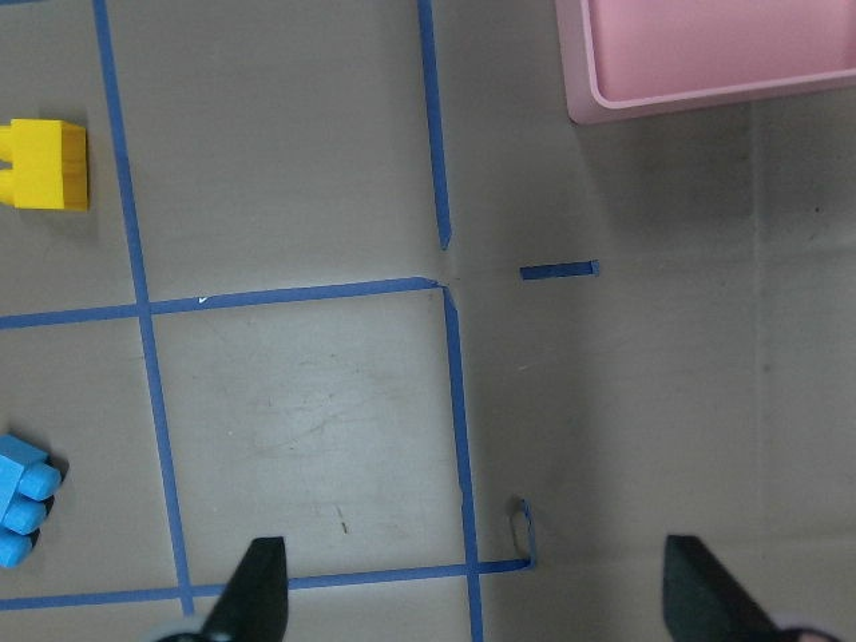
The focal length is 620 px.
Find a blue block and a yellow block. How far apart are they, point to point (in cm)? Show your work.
Blue block: pixel (20, 500), depth ~ 48.2 cm
Yellow block: pixel (47, 162), depth ~ 44.3 cm
Offset in the image plane ~ 25.8 cm
Depth offset = 48.2 - 44.3 = 3.9 cm
Straight-line distance = sqrt(offset in the image plane**2 + depth offset**2) = sqrt(25.8**2 + 3.9**2) = 26.1 cm
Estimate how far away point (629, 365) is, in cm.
48.9
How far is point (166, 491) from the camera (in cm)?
50.6
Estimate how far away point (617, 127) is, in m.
0.466
